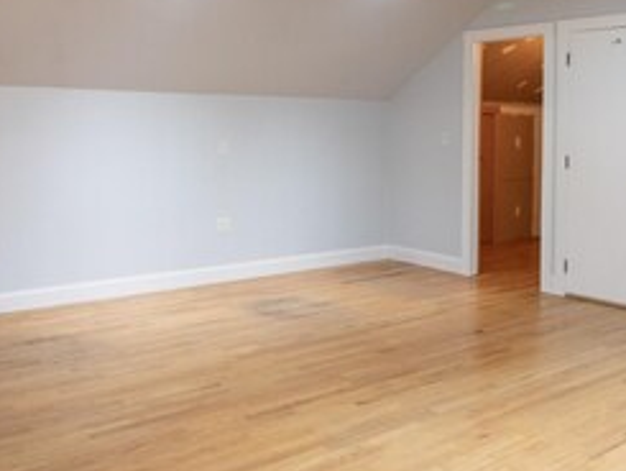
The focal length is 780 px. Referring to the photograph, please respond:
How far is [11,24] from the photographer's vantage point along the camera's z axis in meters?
4.73

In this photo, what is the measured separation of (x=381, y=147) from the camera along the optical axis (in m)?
7.39

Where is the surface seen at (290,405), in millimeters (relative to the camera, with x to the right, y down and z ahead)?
(-98, 760, 3707)

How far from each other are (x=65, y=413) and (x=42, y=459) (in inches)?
18.8

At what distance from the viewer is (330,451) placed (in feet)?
10.5

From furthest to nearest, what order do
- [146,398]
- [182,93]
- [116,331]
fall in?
1. [182,93]
2. [116,331]
3. [146,398]

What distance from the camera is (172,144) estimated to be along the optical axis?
6.06 m

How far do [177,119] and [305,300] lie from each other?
172cm

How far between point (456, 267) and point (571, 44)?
2.19m

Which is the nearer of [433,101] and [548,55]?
[548,55]

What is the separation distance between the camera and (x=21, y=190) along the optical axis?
5372mm

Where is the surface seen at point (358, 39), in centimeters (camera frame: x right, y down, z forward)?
(38, -161, 620)

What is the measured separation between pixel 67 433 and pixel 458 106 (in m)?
4.41

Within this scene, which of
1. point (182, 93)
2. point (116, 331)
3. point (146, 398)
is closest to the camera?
point (146, 398)

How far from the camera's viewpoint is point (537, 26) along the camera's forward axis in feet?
19.1

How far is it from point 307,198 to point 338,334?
2.21 m

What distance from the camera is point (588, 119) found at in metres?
5.59

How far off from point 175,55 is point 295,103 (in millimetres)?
1450

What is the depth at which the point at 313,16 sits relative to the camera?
5738 mm

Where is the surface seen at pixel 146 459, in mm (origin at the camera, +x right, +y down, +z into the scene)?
(-630, 838, 3141)

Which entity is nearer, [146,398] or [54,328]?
[146,398]

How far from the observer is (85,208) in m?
5.67
